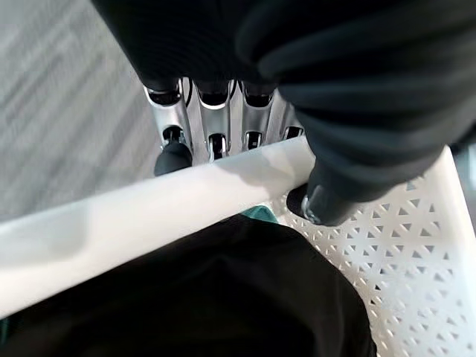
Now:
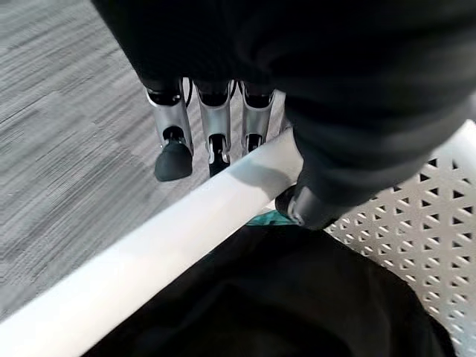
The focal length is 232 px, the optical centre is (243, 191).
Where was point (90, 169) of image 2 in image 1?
[127, 109]
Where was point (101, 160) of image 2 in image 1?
[133, 99]
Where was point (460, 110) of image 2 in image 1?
on the gripper
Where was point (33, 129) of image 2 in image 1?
[67, 78]
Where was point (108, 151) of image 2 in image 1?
[137, 90]
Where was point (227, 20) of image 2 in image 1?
on the gripper
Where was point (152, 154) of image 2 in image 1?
hidden
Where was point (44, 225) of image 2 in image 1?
[105, 162]
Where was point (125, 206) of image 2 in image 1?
hidden
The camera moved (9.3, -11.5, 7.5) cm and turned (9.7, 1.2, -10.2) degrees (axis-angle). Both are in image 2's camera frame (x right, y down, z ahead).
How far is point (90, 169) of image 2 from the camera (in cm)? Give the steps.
In image 1: (127, 109)
Lens distortion: small
With the camera's turn undone = (127, 109) rotated by (-9.7, -1.2, 10.2) degrees = (139, 132)
Disparity in x = 139 - 90 = 49 px
Pixels from centre = 139 - 243 = -104 px
Depth = (focal length * move right - pixels from centre * move ahead) / disparity = (232 * 9.3 - (-104) * 7.5) / 49 = (2157.6 - (-780)) / 49 = 2937.6 / 49 = 60.0 cm
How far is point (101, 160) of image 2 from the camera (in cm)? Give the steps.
In image 1: (133, 99)
Lens distortion: small
With the camera's turn undone = (133, 99) rotated by (-9.7, -1.2, 10.2) degrees = (147, 124)
Disparity in x = 147 - 101 = 46 px
Pixels from centre = 147 - 243 = -96 px
Depth = (focal length * move right - pixels from centre * move ahead) / disparity = (232 * 9.3 - (-96) * 7.5) / 46 = (2157.6 - (-720)) / 46 = 2877.6 / 46 = 62.6 cm
